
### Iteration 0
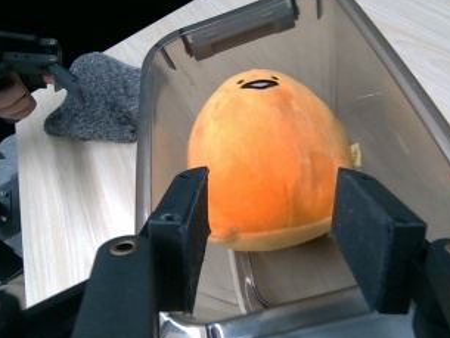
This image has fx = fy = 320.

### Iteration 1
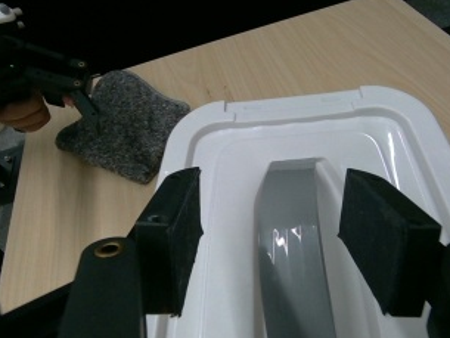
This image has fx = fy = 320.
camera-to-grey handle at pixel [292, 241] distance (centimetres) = 13.2
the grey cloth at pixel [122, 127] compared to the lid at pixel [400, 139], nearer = lid
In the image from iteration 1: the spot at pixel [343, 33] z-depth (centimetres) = 47.1
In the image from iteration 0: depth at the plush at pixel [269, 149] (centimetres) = 20.0
